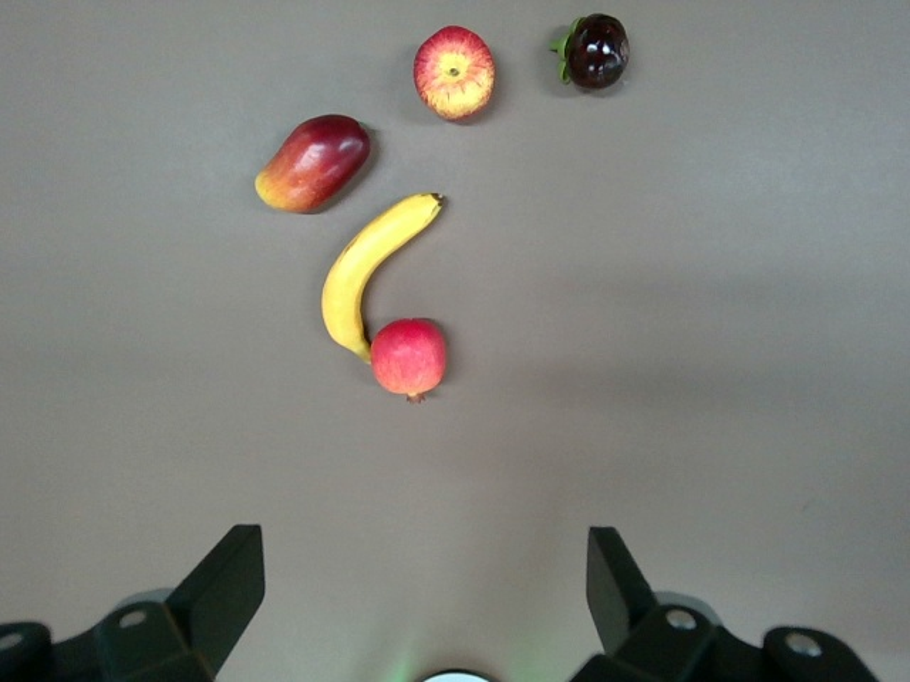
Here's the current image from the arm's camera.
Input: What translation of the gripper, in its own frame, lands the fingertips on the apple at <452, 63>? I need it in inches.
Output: right 0.2 inches; up 11.1 inches; forward 13.4 inches
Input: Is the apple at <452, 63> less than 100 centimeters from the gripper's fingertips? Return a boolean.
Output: true
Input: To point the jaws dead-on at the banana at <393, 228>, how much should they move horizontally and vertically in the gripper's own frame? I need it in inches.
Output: left 2.2 inches; up 5.7 inches
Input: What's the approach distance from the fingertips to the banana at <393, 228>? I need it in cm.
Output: 39.1 centimeters
